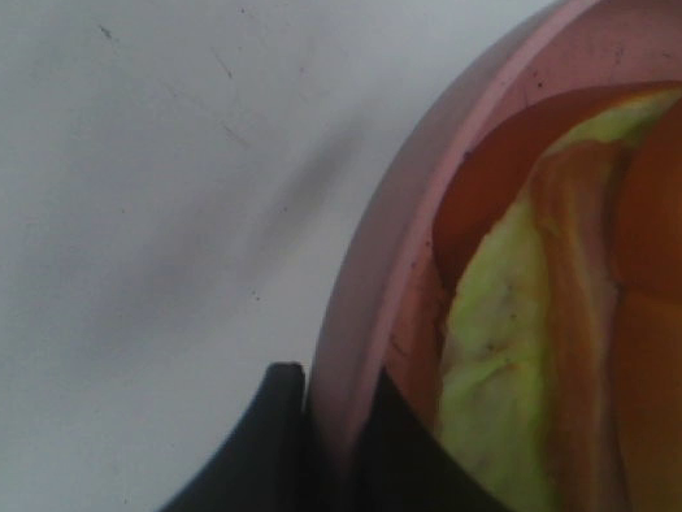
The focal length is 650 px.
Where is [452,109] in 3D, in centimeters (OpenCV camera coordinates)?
(1.8, -2.4, 10.7)

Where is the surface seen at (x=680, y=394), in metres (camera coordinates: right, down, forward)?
(0.061, 0.025, 0.122)

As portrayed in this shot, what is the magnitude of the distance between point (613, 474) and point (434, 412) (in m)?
0.036

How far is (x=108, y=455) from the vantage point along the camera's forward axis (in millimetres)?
233

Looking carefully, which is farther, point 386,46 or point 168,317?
point 386,46

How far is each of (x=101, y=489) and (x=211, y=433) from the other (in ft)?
0.140

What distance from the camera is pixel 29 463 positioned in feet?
0.718

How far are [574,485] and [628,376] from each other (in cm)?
2.4

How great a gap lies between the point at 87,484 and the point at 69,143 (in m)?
0.119

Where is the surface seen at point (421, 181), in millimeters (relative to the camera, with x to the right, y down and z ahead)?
(12, -11, 100)

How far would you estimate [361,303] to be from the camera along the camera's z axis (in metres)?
0.099

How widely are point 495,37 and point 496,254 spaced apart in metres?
0.219

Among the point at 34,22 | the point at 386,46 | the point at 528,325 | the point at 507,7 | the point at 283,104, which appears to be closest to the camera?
the point at 528,325

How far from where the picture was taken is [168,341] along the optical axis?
0.787 feet

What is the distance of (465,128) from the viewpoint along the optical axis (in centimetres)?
10.0

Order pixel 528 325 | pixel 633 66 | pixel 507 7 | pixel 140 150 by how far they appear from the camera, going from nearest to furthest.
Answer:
pixel 528 325 < pixel 633 66 < pixel 140 150 < pixel 507 7

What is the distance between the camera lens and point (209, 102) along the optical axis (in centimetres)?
23.9

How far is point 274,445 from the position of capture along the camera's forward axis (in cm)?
8.7

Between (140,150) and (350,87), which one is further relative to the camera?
(350,87)

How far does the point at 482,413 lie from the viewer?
0.128 metres

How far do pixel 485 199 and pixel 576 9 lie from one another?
0.120 ft

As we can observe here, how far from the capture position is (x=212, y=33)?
0.779ft
